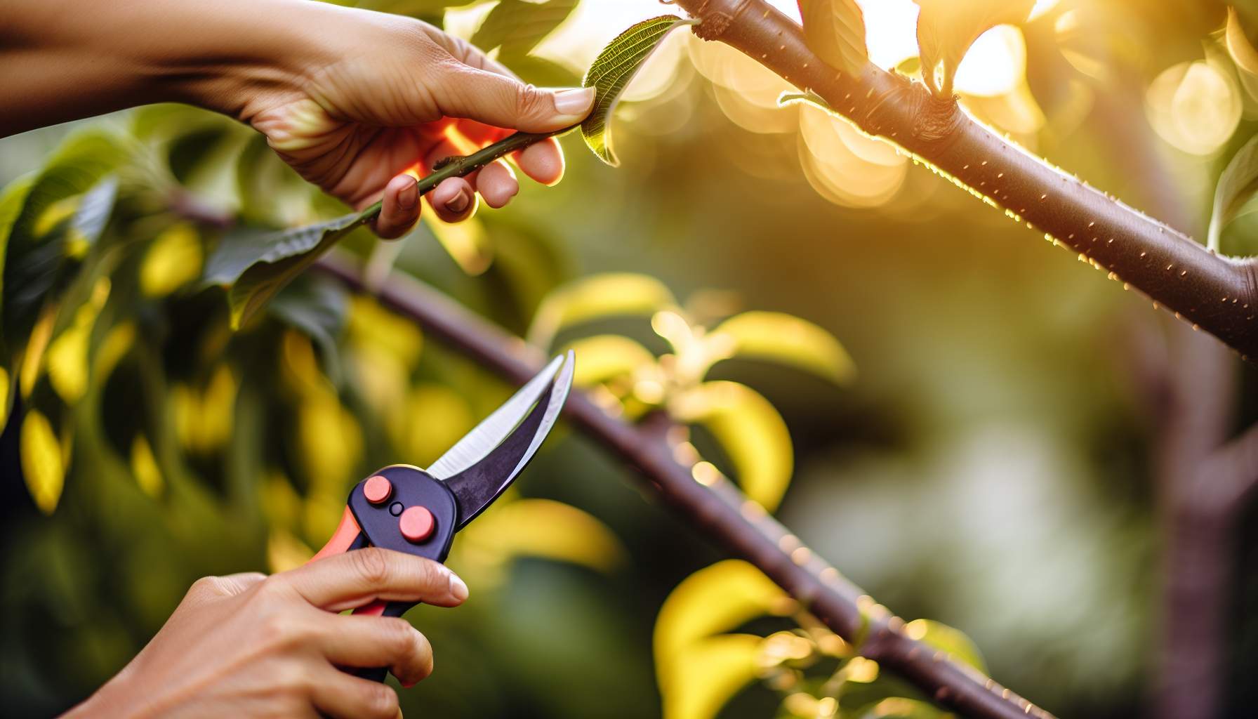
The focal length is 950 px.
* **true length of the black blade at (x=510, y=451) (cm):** 8.0
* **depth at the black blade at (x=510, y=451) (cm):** 37.5
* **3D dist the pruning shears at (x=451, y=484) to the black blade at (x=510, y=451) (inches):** 1.0
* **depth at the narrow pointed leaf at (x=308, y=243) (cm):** 33.3
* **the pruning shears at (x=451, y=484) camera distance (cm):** 37.1
